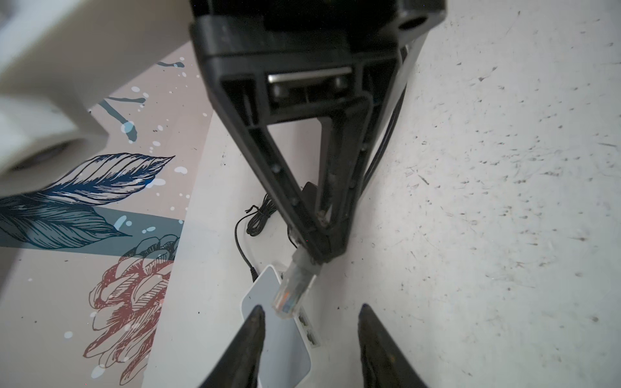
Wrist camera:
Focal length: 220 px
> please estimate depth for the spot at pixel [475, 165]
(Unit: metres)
0.160
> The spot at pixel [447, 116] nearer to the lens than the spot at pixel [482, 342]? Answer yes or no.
No
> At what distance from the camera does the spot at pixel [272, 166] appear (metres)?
0.074
